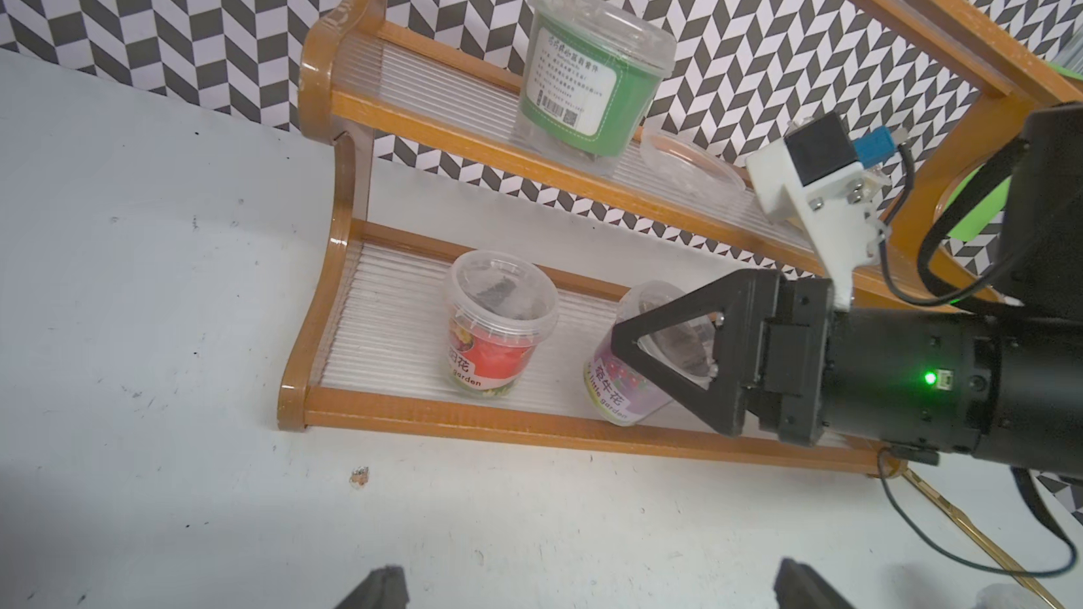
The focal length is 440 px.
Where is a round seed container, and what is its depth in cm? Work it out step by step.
Position in the image: (599, 57)
Edges: (528, 53), (647, 111)
Size in the image = sqrt((647 - 528)^2 + (111 - 53)^2) = 132 px
Actual size ≈ 6.6 cm
Distance from the camera = focal length * actual size / size in the image = 440 * 6.6 / 132 = 22.0 cm
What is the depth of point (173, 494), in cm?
20.3
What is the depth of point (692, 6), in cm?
49.1
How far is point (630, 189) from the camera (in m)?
0.24
